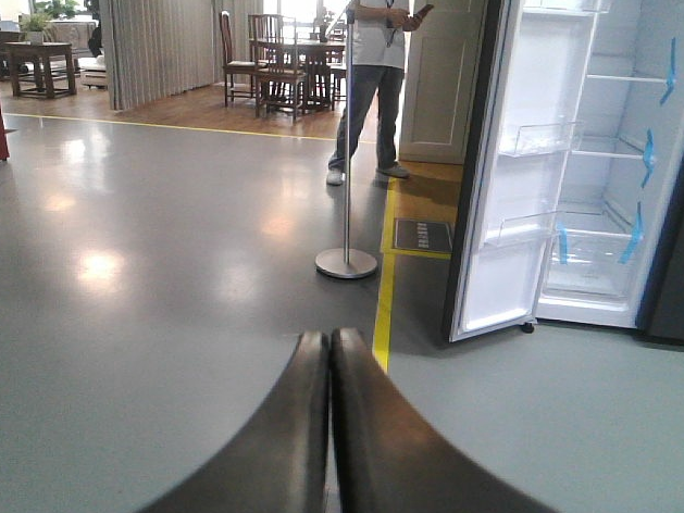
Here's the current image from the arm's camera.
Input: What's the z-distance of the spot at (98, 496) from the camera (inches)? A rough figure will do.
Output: 47 in
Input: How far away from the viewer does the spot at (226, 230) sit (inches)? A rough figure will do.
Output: 105 in
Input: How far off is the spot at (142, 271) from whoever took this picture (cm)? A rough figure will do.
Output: 221 cm
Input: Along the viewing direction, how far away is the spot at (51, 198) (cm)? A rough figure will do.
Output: 298 cm
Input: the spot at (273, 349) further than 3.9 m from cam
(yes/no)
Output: No
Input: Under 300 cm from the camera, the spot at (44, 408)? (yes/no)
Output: Yes
